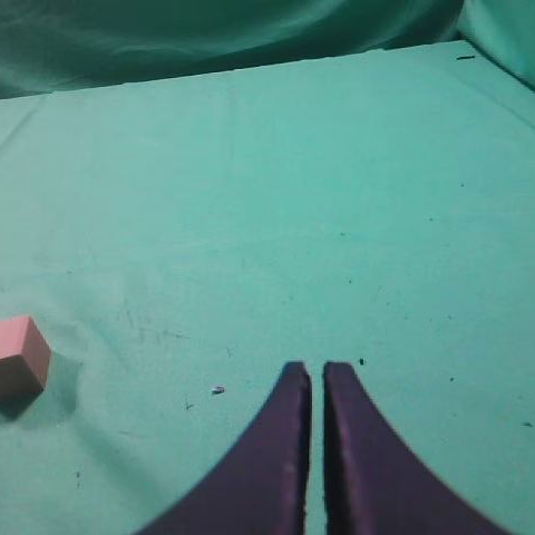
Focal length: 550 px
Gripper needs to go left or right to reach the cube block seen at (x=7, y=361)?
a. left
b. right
a
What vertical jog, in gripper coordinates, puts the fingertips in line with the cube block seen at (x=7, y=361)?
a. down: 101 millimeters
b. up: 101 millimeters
a
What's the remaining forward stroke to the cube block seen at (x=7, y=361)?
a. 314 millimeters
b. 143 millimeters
b
